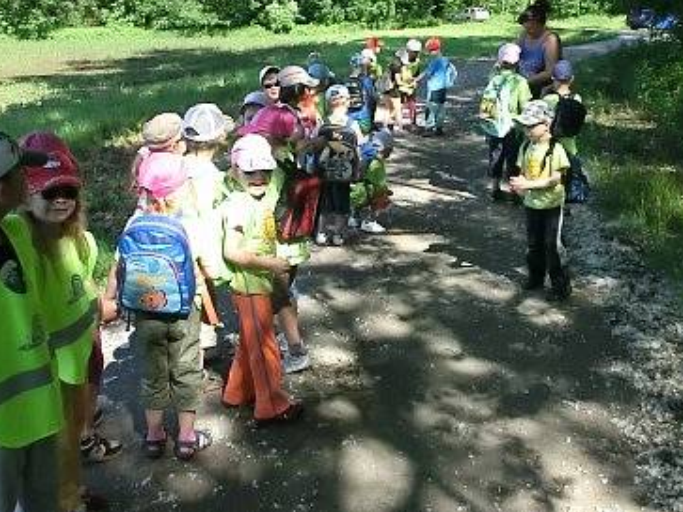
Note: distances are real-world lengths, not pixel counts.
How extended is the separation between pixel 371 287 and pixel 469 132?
288 inches

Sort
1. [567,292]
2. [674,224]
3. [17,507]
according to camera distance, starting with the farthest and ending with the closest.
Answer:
[674,224]
[567,292]
[17,507]

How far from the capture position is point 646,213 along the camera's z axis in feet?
27.2

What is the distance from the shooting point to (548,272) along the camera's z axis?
6862 millimetres

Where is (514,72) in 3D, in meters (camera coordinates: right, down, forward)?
(1.91, -2.03, 8.79)

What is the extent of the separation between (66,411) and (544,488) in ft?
7.73

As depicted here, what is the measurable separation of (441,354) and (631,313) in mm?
1675

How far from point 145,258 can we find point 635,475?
2745mm

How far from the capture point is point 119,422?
4.98m

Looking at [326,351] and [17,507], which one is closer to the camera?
[17,507]

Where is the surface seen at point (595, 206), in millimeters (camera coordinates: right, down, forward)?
(2848, -565, 9058)

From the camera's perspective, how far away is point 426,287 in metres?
6.89

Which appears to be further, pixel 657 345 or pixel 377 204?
pixel 377 204

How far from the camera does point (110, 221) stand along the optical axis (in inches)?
336

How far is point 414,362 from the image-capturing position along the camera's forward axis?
5.57 metres

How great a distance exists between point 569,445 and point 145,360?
2357mm

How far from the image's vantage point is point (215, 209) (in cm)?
460

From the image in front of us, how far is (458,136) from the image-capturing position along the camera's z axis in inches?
522

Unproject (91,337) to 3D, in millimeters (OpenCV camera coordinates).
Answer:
(-1128, 363, 3721)

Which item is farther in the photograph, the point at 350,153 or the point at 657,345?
the point at 350,153

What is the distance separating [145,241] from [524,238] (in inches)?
190

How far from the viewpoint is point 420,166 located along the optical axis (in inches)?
440

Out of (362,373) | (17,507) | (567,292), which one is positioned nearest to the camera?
(17,507)
